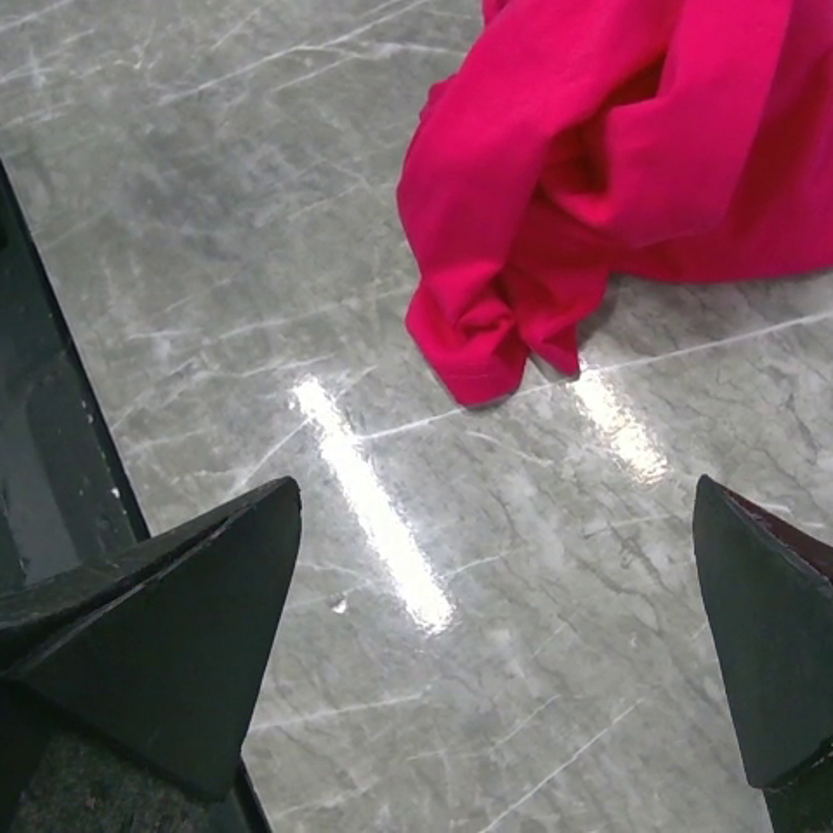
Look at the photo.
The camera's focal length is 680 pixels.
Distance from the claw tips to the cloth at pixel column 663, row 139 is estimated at seventeen centimetres.
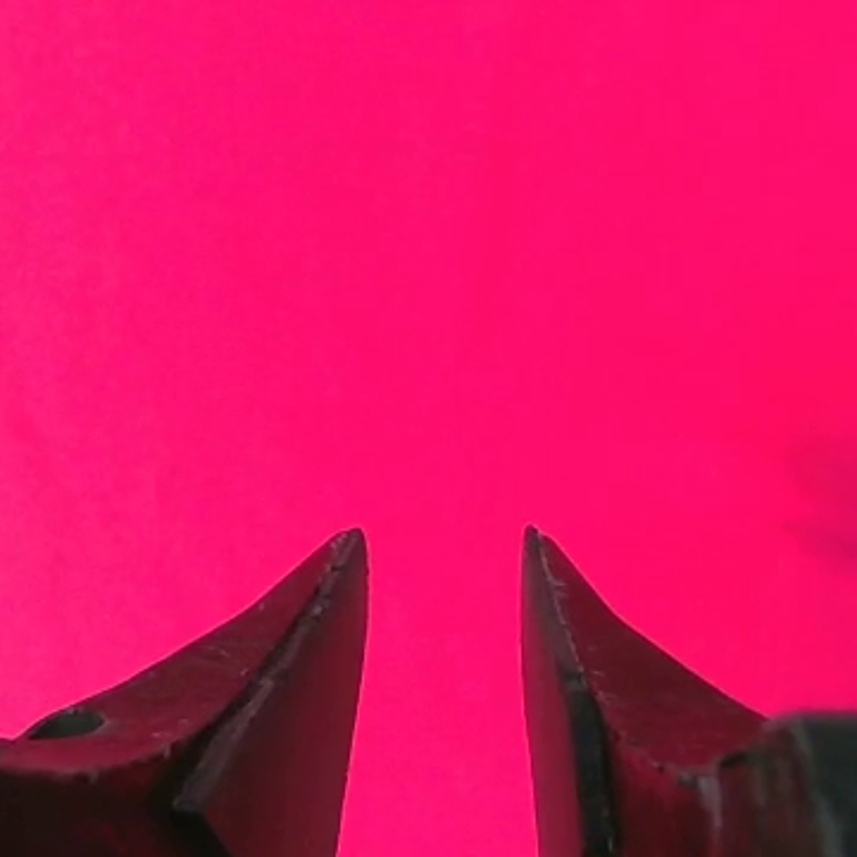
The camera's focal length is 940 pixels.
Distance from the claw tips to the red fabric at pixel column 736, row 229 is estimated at nine centimetres.
